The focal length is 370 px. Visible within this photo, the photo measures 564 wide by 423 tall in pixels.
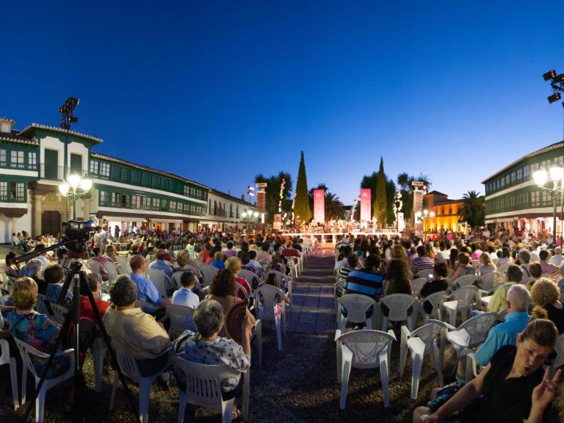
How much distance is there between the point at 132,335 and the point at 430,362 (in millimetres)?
3764

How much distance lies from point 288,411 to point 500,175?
4843cm

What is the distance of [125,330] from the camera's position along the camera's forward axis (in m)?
3.31

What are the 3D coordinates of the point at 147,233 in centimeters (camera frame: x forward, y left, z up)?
(2811, 1005, -170)

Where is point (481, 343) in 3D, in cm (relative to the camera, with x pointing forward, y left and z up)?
(381, -213, -141)

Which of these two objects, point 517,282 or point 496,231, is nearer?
point 517,282

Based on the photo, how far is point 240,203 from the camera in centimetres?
7351

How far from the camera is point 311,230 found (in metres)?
27.9

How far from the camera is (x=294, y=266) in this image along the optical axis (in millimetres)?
11508

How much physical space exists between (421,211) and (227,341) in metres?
32.7

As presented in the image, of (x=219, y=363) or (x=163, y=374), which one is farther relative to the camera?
(x=163, y=374)

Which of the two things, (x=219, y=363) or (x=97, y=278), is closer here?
(x=219, y=363)

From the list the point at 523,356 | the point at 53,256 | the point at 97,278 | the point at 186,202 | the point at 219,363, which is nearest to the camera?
the point at 523,356

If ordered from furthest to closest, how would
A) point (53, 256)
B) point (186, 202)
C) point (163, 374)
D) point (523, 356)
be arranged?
point (186, 202), point (53, 256), point (163, 374), point (523, 356)

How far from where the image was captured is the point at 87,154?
32.7 metres

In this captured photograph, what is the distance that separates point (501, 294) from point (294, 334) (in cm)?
317

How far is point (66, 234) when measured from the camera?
349 cm

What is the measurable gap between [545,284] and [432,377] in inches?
66.2

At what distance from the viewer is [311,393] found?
3.96m

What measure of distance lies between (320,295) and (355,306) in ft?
13.8

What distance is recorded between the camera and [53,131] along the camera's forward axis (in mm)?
29724

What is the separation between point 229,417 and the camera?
2.94m

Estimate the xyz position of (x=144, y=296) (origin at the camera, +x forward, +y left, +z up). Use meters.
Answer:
(5.13, 1.88, -1.17)
